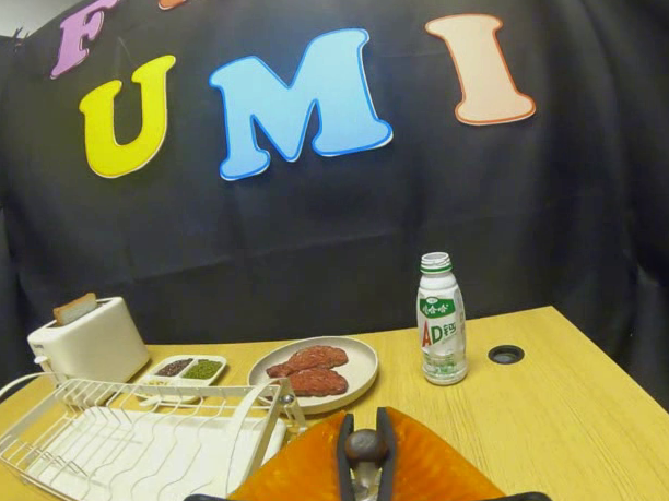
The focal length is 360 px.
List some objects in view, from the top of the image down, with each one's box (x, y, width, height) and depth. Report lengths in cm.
1. orange letter: [425, 14, 111, 112], 56.9 cm
2. blue letter: [209, 28, 183, 152], 57.5 cm
3. yellow letter: [79, 55, 97, 123], 63.0 cm
4. white bottle: [416, 252, 52, 133], 42.3 cm
5. white toaster: [27, 297, 122, 86], 50.3 cm
6. white round plate: [247, 336, 132, 78], 52.1 cm

